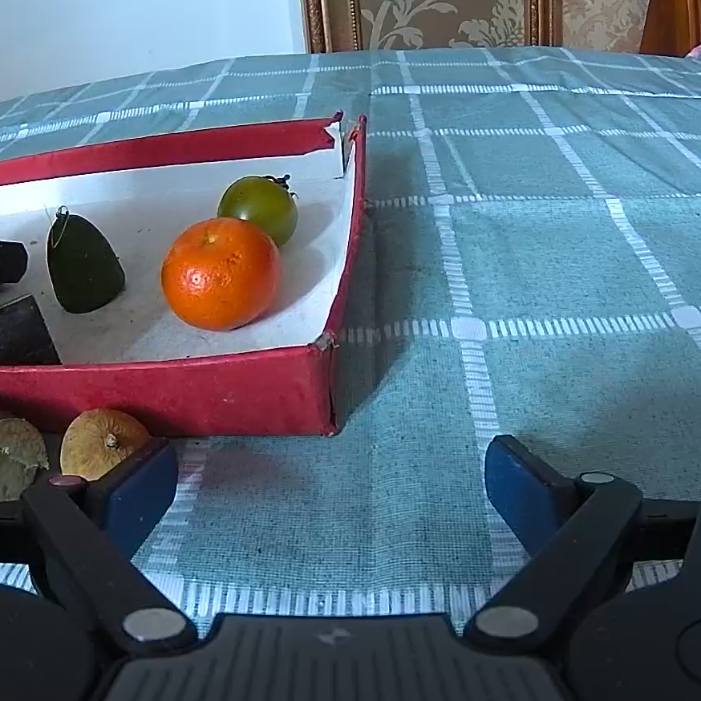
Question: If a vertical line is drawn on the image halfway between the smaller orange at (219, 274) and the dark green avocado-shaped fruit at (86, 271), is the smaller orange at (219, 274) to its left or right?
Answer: right

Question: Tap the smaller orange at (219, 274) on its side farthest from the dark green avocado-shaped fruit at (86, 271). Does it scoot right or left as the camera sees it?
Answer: left

